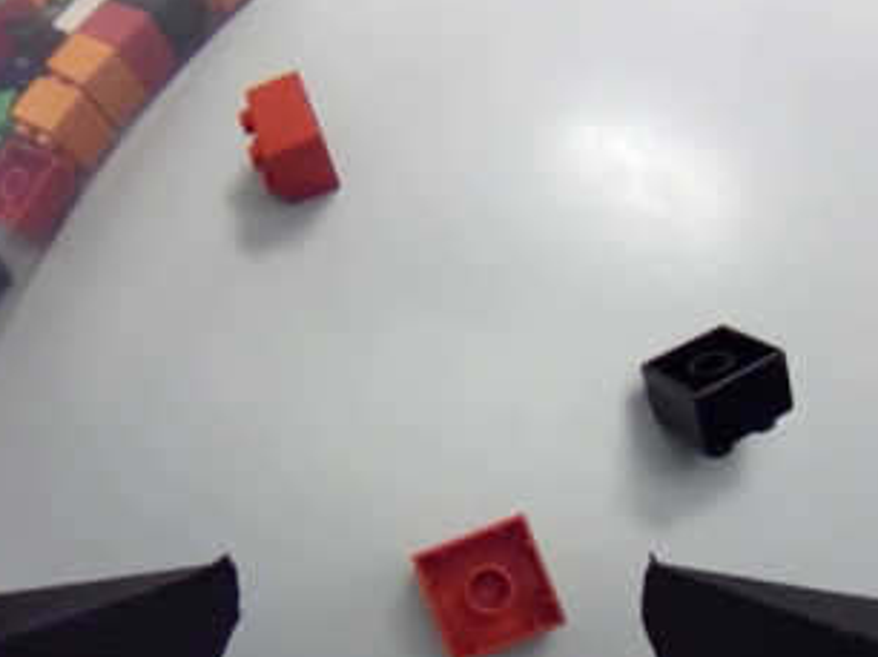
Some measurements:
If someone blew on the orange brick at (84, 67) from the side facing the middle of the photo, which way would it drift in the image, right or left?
left
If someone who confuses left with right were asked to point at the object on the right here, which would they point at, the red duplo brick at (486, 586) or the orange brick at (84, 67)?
the orange brick
